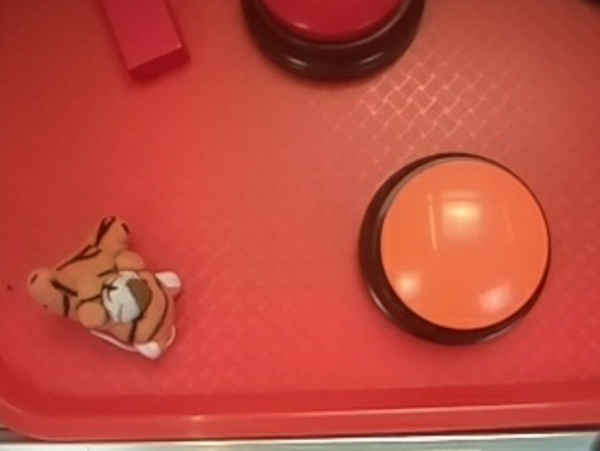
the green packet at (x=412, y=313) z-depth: No green packet in view
